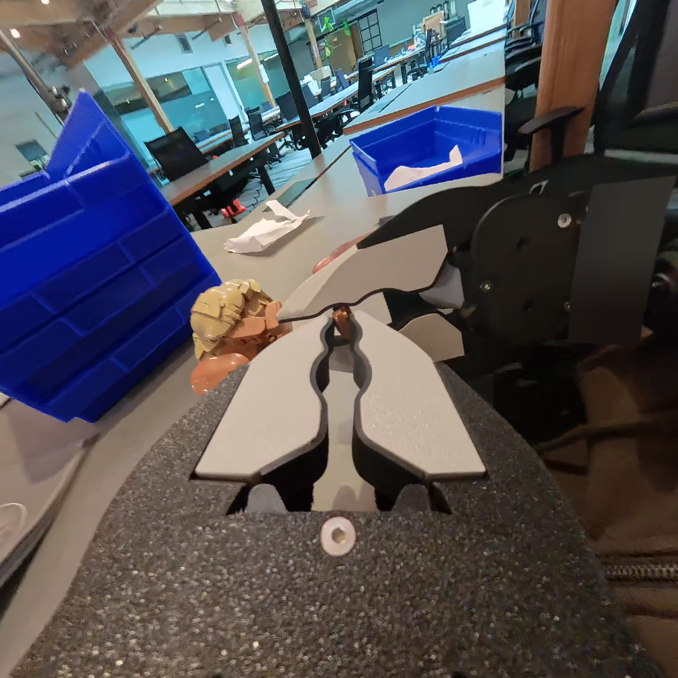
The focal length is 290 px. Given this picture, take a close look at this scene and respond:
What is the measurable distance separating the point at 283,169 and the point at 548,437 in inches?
227.42

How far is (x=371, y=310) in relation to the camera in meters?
0.28

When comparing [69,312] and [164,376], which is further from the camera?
[164,376]

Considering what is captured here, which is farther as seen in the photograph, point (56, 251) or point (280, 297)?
point (280, 297)

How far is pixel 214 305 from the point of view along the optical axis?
229 millimetres

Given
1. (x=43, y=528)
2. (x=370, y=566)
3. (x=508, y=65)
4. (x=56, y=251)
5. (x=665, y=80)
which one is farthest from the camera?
(x=508, y=65)

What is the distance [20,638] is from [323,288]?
0.881 ft

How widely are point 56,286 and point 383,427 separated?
30.4 cm

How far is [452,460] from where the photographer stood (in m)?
0.07

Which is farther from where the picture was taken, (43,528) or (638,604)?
(43,528)

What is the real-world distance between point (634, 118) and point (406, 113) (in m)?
1.17

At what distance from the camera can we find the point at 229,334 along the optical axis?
234 mm

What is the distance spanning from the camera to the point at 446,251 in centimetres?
13.6

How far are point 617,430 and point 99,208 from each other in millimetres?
386

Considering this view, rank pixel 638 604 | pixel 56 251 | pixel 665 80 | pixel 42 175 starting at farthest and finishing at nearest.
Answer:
pixel 665 80 > pixel 42 175 > pixel 56 251 > pixel 638 604

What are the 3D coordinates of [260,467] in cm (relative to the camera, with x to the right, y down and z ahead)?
(-1.7, 2.9, 6.5)

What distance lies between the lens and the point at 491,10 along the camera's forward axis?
427.2 cm

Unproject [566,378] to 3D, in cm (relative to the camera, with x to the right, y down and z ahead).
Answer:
(13.3, 2.3, 16.9)

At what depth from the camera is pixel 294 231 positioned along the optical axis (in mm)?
507

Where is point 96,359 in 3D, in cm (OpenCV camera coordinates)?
(-23.0, 2.0, 28.0)

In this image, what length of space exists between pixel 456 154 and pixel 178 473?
734 mm

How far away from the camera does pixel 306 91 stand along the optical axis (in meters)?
4.82

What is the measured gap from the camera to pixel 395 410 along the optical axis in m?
0.08
